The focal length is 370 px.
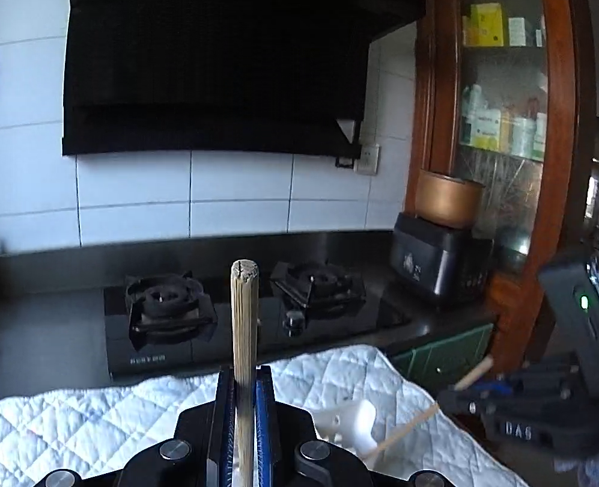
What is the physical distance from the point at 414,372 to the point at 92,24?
1209 mm

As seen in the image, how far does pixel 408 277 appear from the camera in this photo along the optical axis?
1.097 meters

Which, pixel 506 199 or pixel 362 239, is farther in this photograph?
pixel 362 239

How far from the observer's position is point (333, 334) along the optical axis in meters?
0.840

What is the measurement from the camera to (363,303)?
1015 mm

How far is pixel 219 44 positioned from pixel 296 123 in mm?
329

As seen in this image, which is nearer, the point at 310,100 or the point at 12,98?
the point at 12,98

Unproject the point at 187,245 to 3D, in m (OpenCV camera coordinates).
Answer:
(-0.326, 0.003, 1.054)

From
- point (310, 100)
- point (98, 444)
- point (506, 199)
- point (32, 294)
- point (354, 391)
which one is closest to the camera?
point (98, 444)

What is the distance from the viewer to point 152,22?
765 millimetres

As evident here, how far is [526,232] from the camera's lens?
1.067 meters

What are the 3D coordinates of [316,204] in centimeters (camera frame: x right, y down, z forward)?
(5.8, -13.2, 125.9)

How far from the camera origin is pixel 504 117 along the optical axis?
3.579 ft

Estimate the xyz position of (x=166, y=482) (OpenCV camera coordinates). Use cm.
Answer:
(-2.7, 5.0, 6.2)

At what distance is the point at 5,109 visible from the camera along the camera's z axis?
0.709 meters

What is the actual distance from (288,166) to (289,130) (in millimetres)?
136

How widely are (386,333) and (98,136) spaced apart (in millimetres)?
873

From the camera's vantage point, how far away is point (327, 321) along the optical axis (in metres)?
0.899

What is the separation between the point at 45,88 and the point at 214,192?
23.13 inches

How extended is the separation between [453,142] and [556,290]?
1.253m

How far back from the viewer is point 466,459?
45.0 cm

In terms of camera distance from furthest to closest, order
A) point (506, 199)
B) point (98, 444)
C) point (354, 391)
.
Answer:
point (506, 199) → point (354, 391) → point (98, 444)

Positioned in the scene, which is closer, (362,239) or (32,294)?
(32,294)
